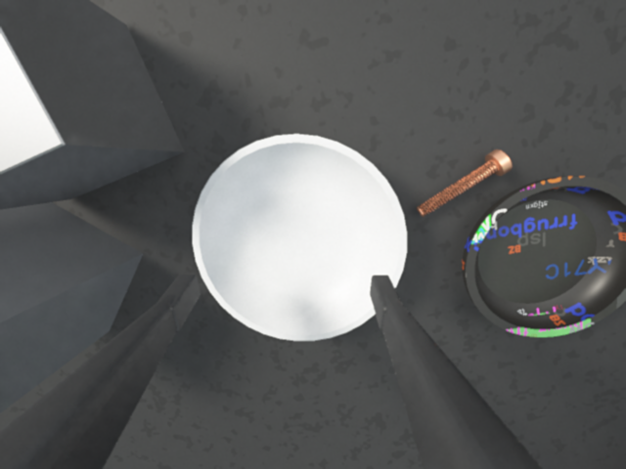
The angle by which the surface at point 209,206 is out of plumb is 33 deg.
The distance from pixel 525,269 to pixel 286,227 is 124 millimeters.
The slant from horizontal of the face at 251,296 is 45 deg.
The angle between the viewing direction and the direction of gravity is 16 deg.
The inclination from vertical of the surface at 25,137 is 90 deg.
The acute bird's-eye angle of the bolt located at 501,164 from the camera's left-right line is 36 deg.
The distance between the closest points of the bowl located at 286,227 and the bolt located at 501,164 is 16 millimeters.
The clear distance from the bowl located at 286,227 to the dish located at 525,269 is 31 millimeters.
